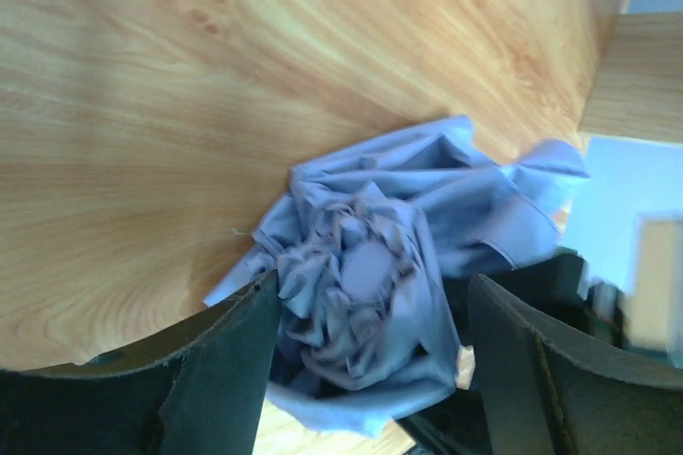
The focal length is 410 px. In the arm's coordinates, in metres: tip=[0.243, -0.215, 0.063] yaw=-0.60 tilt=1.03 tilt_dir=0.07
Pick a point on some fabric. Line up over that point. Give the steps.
Fabric: pixel (402, 212)
Spot straight below the gripper: (292, 251)
Gap right in the image ≈ 0.016 m
Gap up in the image ≈ 0.022 m
Image right, in the arm's axes = (cos(yaw), sin(yaw)) = (cos(-0.60), sin(-0.60)) = (0.825, -0.565)
Image up, in the arm's axes = (-sin(yaw), cos(yaw)) = (0.565, 0.825)
Move = gap right × image right + gap up × image up = 0.016 × (0.825, -0.565) + 0.022 × (0.565, 0.825) = (0.026, 0.009) m
New position = tip + move = (0.243, -0.215) + (0.026, 0.009) = (0.269, -0.206) m
Distance to move = √(0.026² + 0.009²) = 0.028 m
Already lined up (within 0.02 m)? 0.028 ≥ 0.02, so no
